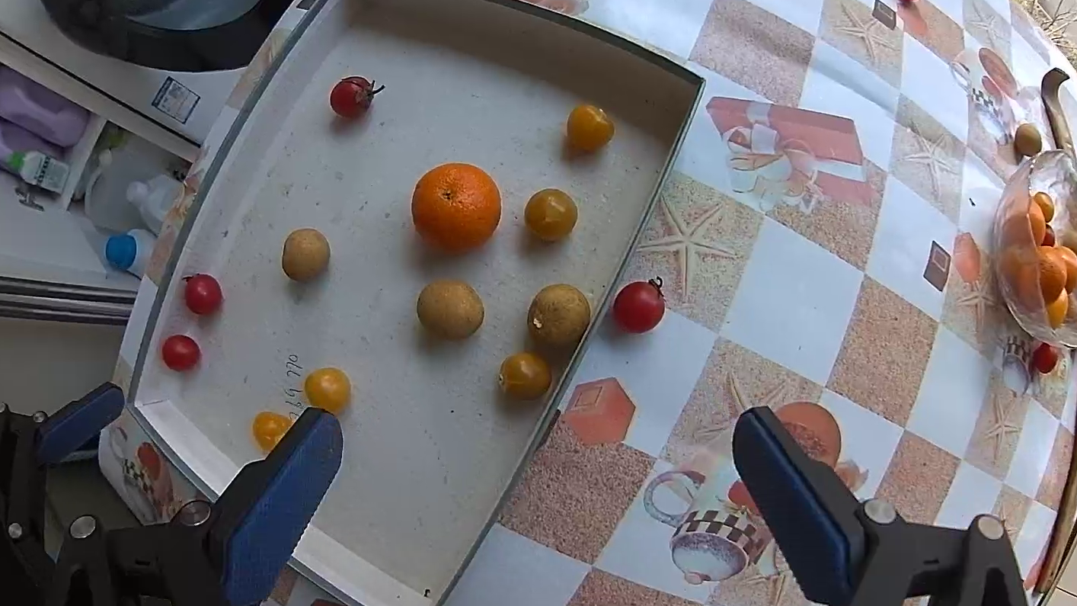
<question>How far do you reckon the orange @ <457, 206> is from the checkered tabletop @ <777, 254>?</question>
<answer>roughly 15.2 centimetres</answer>
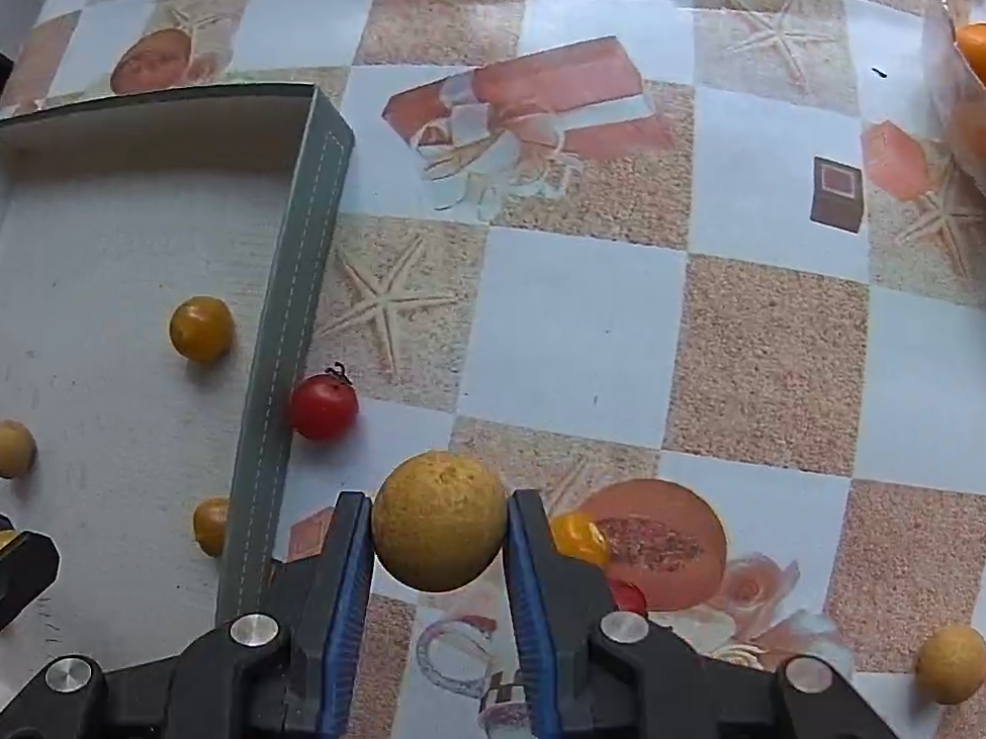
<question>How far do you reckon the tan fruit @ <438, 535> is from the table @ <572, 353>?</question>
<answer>roughly 10.1 centimetres</answer>
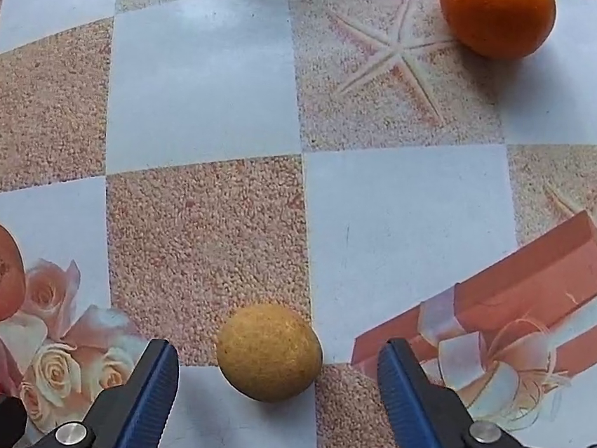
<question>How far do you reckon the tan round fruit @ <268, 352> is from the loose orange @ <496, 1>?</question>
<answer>roughly 11.5 centimetres</answer>
